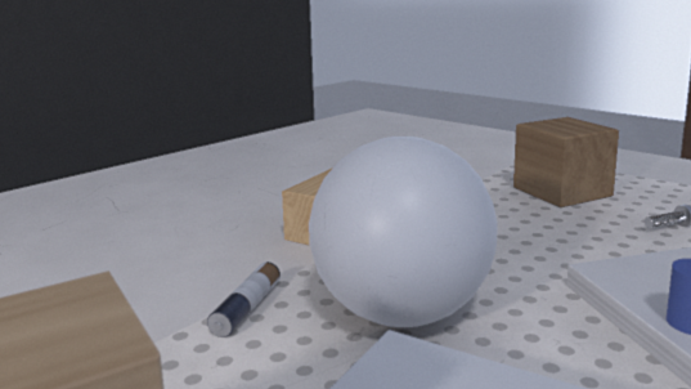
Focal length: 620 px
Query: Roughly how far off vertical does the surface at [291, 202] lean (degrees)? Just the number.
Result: 0
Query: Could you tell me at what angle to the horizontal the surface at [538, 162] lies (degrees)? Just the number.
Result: 90
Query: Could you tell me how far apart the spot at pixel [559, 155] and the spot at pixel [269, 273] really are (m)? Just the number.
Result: 0.179
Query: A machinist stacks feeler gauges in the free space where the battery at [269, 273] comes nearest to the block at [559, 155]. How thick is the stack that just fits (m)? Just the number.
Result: 0.171
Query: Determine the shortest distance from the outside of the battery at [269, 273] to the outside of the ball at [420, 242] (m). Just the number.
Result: 0.028
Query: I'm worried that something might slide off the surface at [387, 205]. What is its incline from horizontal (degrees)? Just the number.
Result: 54
